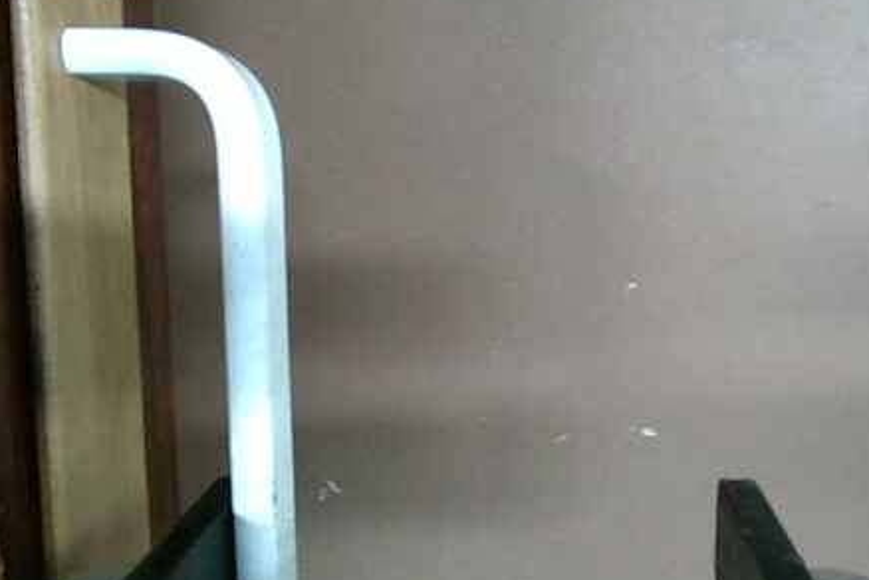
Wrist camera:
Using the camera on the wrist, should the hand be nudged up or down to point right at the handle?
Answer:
up
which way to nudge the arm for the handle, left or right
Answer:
left
